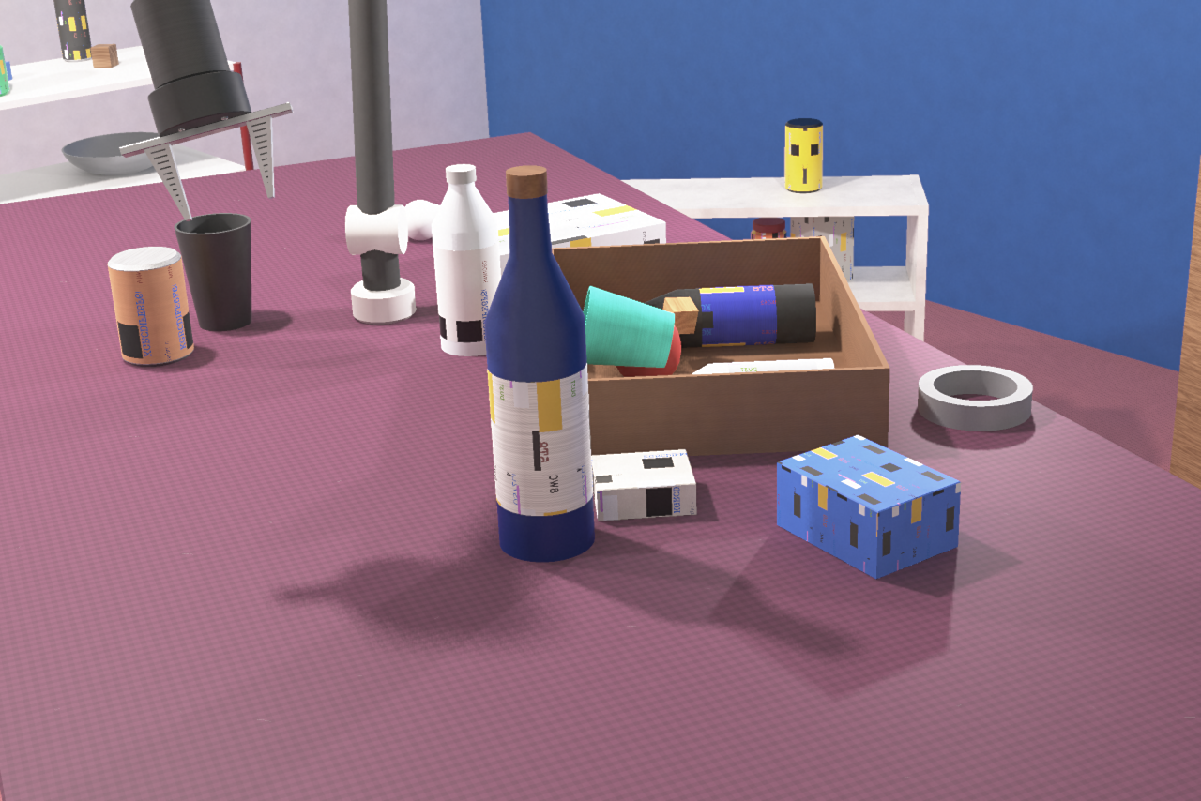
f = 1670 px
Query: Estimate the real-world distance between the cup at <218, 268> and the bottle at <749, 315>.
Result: About 0.58 metres apart.
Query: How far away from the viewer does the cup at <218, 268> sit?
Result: Its depth is about 1.79 metres.
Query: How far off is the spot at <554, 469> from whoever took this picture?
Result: About 1.26 metres.
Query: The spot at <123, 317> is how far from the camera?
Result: 1.71 metres from the camera.
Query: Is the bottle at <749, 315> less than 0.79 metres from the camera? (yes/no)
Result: No
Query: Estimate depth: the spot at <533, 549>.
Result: 1.29 metres.
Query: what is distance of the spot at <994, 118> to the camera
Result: It's about 4.21 metres away.
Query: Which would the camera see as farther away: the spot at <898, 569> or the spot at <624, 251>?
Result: The spot at <624, 251> lies farther out.
